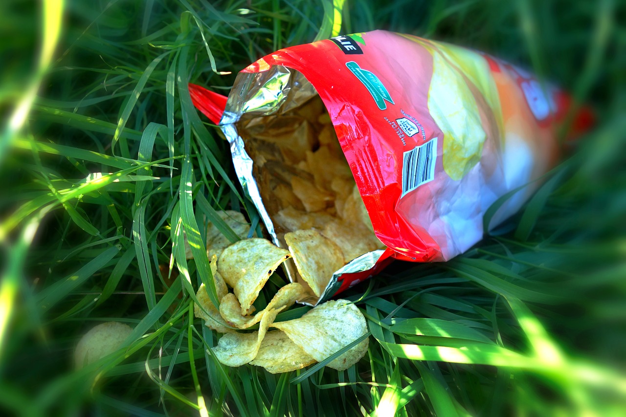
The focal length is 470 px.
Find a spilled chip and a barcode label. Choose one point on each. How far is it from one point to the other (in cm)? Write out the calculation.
Spilled chip: pixel (329, 332), depth ≈ 26.2 cm
Barcode label: pixel (418, 166), depth ≈ 26.2 cm
Offset across the image ≈ 10.6 cm
Depth offset = 26.2 − 26.2 = 0.0 cm
Total distance = √(offset across the image² + depth offset²) = √(10.6² + 0.0²) = 10.6 cm
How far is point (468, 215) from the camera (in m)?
0.309
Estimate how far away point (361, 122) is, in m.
0.255
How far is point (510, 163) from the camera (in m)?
0.325
